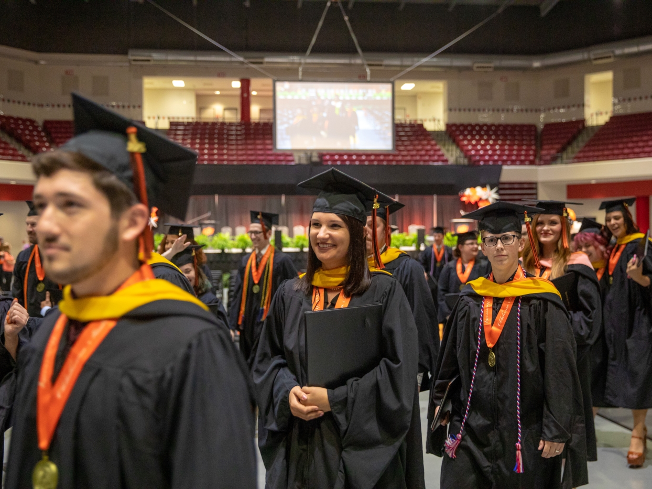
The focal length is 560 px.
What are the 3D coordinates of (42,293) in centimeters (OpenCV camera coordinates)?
(-236, 41, 463)

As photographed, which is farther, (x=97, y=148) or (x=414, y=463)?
(x=414, y=463)

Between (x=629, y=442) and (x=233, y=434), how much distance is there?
4642 mm

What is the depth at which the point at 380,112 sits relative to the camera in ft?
50.5

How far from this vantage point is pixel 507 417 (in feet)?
8.39

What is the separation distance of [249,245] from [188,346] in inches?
470

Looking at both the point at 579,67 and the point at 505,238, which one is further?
the point at 579,67

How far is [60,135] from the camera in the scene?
63.4 ft

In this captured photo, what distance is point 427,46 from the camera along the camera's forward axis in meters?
20.6

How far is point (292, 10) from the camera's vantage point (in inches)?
783

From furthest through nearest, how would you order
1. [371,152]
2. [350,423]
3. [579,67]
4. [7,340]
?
[579,67]
[371,152]
[7,340]
[350,423]

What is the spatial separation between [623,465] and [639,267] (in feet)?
4.89

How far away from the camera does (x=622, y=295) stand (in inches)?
179

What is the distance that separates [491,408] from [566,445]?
15.9 inches

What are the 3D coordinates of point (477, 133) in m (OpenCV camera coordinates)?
(5.73, -4.21, 21.09)

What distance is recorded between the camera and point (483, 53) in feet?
68.4

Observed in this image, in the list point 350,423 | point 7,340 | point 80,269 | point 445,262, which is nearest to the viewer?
point 80,269

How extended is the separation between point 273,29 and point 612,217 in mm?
17542

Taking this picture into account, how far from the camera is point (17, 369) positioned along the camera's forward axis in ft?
8.72

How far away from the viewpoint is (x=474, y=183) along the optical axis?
18533 mm

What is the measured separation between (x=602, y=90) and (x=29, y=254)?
22.7 meters

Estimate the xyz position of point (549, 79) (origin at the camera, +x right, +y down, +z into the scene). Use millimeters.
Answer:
(8621, -6367, 21444)

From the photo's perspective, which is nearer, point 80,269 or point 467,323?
point 80,269
